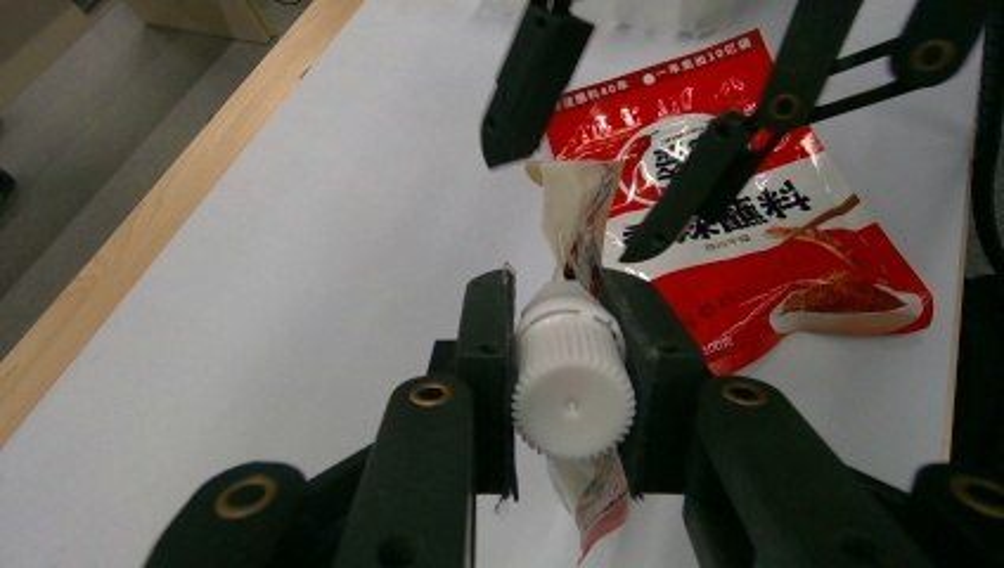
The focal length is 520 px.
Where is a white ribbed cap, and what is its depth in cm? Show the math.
Location: (574, 398)
Endpoints: (519, 370), (623, 370)
Size in the image = 623 - 519 = 104 px
Real size ~ 1.6 cm
Depth = focal length * real size / size in the image = 520 * 1.6 / 104 = 8.0 cm
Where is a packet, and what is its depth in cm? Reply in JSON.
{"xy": [768, 273], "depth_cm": 26.9}
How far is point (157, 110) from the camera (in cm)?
150.8
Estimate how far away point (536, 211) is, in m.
0.34
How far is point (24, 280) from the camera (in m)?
1.28
